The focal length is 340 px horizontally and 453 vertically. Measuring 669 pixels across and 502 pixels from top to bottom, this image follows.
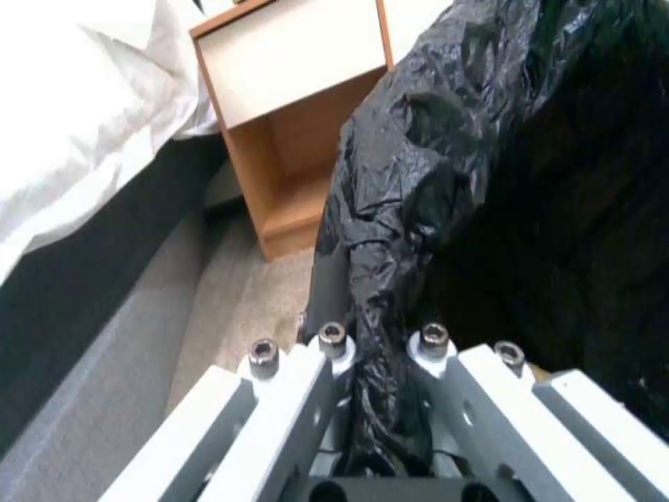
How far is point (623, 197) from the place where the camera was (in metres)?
0.179

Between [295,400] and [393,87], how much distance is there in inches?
3.73

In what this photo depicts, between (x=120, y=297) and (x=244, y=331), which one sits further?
(x=244, y=331)

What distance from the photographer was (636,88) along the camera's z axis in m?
0.151

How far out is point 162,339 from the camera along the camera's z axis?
63.6 centimetres

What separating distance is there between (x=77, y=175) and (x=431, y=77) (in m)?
0.454

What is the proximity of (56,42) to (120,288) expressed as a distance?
0.843ft

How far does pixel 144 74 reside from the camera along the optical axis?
0.532m

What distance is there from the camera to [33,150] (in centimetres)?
35.9

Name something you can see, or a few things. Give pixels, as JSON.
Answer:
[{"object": "liner", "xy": [412, 209]}]

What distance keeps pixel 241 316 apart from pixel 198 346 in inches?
3.79

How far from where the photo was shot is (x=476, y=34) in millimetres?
124

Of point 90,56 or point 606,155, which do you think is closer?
point 606,155

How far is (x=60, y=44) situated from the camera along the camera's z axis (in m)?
0.413

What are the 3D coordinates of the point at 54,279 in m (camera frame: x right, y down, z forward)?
(-0.333, 0.022, 0.398)

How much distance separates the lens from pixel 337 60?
2.179 ft

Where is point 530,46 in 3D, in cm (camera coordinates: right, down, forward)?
(7.2, -5.8, 12.6)
